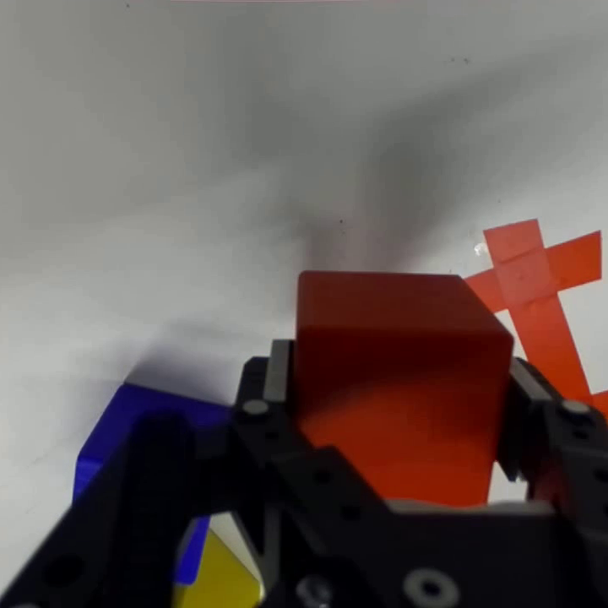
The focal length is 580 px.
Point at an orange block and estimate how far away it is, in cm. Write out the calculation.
Pixel: (404, 343)
Edges: (295, 380), (502, 394)
Apparent span = √((502 - 295)² + (394 - 380)²) = 207 px
True span ≈ 5.0 cm
Depth = focal length × true span / apparent span = 580 × 5.0 / 207 = 14.0 cm
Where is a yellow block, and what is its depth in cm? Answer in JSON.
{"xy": [220, 575], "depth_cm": 26.0}
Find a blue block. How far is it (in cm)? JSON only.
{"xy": [138, 399], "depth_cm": 23.6}
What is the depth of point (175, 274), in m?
0.224
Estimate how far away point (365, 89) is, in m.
0.192
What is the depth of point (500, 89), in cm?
18.9
